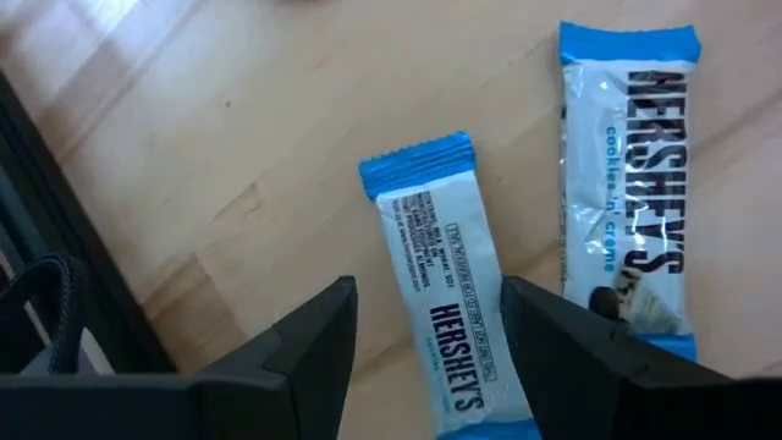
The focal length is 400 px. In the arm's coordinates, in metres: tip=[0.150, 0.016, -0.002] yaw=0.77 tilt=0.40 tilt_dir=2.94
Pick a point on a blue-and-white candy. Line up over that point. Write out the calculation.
Blue-and-white candy: at (439, 320)
Spot straight below the gripper: (432, 291)
Error right in the image ≈ 0.002 m
Error up in the image ≈ -0.008 m
Image right, in the arm's axes = (cos(yaw), sin(yaw)) = (cos(0.77), sin(0.77)) = (0.718, 0.696)
Image up, in the arm's axes = (-sin(yaw), cos(yaw)) = (-0.696, 0.718)
Move = error right * image right + error up * image up = 0.002 * (0.718, 0.696) + (-0.008) * (-0.696, 0.718) = (0.007, -0.004) m
Target = tip + move = (0.150, 0.016) + (0.007, -0.004) = (0.157, 0.012) m
Distance to move = sqrt(0.007^2 + (-0.004)^2) = 0.008 m
Lined up to begin with (within 0.02 m)? 0.008 < 0.02, so yes
